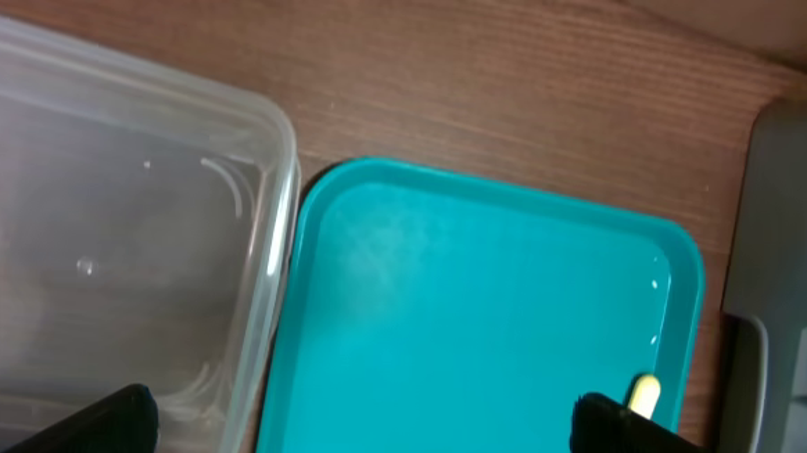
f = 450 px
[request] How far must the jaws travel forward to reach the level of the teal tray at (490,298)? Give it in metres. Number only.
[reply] 0.193
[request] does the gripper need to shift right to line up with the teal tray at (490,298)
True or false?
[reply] true
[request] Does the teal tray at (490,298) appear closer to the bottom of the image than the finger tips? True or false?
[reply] false
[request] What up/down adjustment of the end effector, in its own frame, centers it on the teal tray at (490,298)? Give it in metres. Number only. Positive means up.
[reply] -0.094
